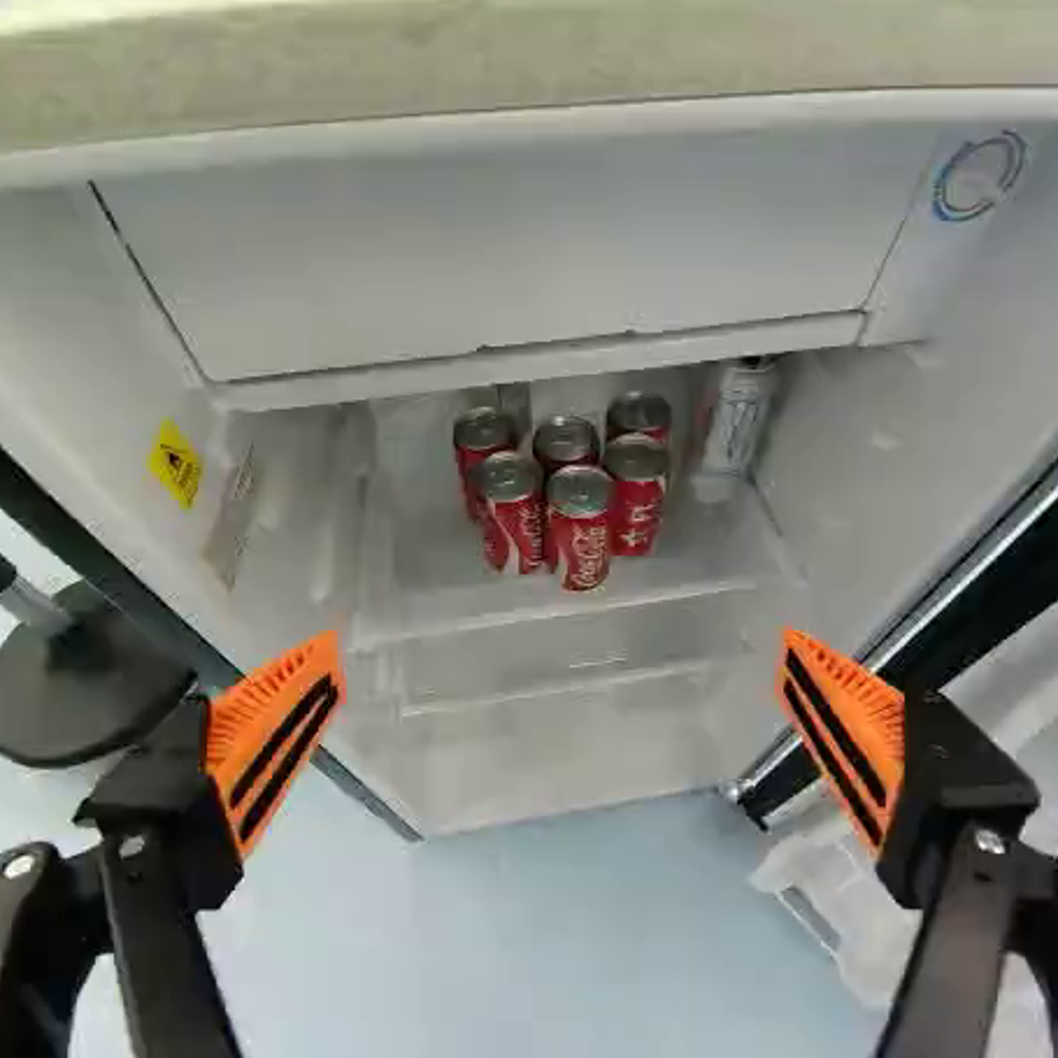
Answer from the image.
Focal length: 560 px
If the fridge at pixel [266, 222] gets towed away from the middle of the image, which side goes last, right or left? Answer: right
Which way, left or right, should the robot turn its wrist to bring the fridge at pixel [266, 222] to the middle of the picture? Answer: left
